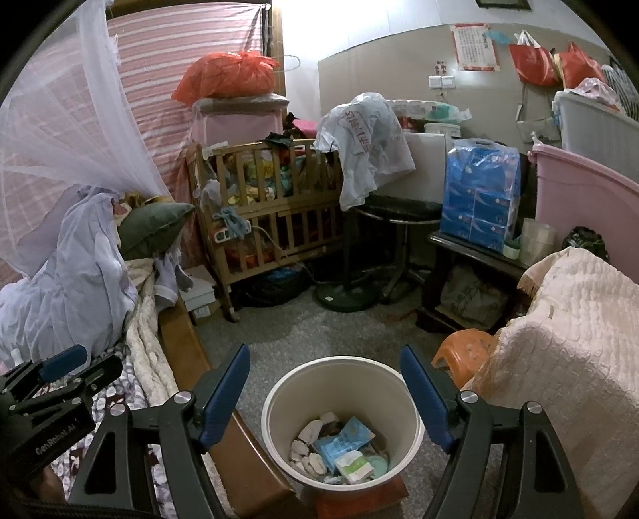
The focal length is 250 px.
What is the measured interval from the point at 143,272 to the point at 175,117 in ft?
4.439

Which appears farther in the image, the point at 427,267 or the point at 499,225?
the point at 427,267

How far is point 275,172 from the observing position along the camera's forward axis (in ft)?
3.388

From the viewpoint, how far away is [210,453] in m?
0.219

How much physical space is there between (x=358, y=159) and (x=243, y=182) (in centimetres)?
49.9

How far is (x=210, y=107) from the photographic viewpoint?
0.899 m

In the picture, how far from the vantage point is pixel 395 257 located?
1.365 metres

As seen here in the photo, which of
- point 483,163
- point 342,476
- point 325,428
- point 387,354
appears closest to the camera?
point 342,476

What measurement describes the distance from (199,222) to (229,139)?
517 millimetres

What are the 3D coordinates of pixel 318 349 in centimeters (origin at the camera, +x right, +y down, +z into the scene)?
(-1.2, 27.7, 100.3)

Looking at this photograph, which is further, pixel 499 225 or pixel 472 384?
pixel 499 225

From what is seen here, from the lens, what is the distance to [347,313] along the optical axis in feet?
3.944

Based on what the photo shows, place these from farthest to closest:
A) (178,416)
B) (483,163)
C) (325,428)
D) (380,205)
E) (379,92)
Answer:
(379,92), (380,205), (483,163), (325,428), (178,416)

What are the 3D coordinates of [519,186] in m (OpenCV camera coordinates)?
(0.662, -0.324, 0.578)

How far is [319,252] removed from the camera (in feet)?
4.422

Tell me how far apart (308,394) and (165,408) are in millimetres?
437

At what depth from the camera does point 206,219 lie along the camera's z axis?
3.145 ft

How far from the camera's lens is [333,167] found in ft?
4.003

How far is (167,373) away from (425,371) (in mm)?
367

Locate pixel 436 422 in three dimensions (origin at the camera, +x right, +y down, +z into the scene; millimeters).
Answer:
(42, 50, 72)

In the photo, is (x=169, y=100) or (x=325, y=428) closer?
(x=325, y=428)

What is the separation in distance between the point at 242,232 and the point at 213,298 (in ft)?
1.244

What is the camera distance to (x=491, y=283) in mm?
772
